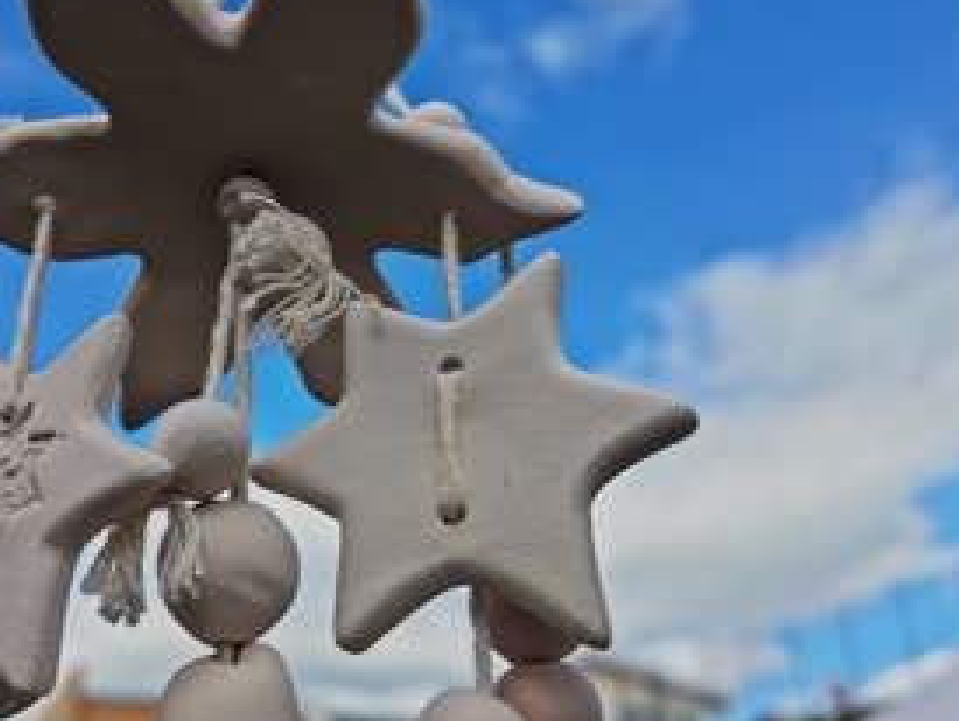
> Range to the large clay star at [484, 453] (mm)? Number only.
201
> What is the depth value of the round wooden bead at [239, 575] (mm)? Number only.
193
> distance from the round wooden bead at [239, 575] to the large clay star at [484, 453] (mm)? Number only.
48
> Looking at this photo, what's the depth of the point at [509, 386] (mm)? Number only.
205
